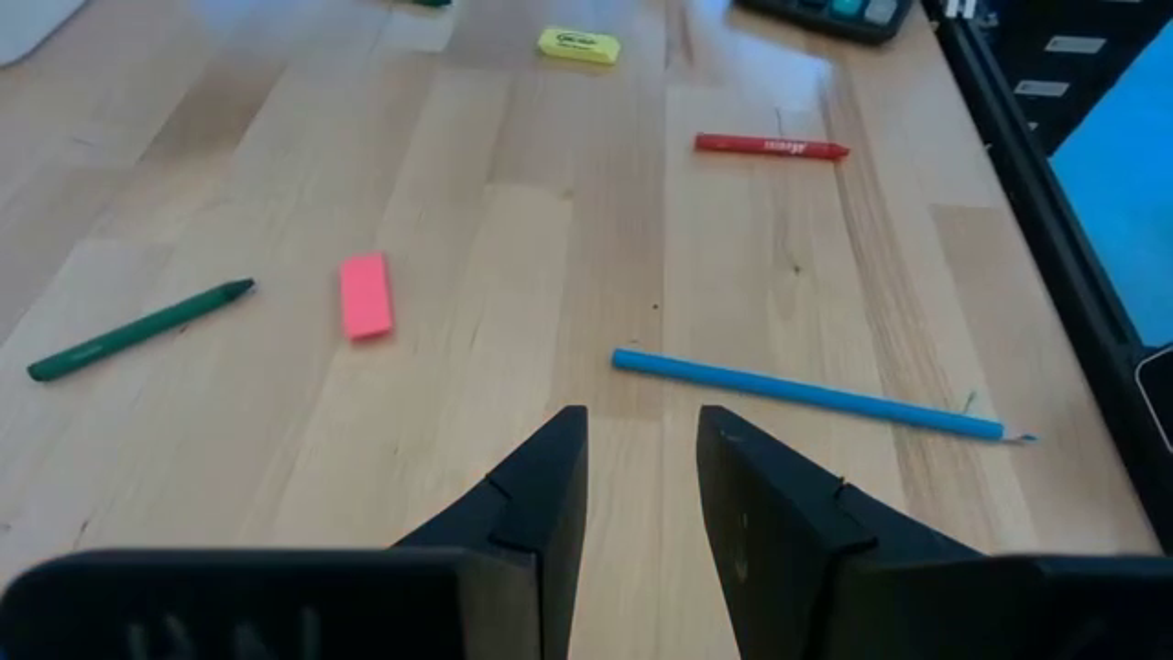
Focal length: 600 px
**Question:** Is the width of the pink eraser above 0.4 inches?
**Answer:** Yes.

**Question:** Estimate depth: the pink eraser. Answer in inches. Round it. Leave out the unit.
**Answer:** 10

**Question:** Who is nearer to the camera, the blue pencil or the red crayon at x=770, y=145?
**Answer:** blue pencil

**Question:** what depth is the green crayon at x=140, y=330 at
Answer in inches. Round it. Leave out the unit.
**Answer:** 10

